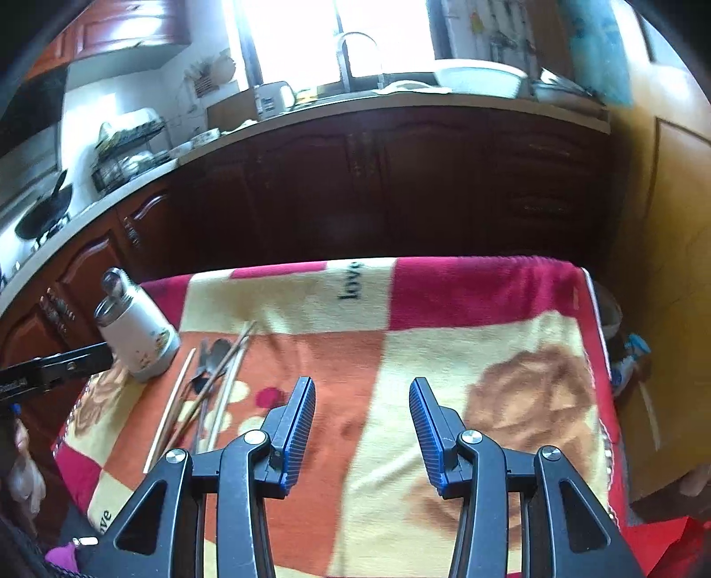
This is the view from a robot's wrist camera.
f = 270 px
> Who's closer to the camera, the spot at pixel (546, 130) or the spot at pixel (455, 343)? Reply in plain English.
The closer one is the spot at pixel (455, 343).
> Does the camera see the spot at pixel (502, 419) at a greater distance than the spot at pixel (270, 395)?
No.
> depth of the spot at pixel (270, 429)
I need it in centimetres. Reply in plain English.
About 8.7 cm.
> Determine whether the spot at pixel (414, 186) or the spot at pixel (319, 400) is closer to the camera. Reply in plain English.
The spot at pixel (319, 400) is closer.
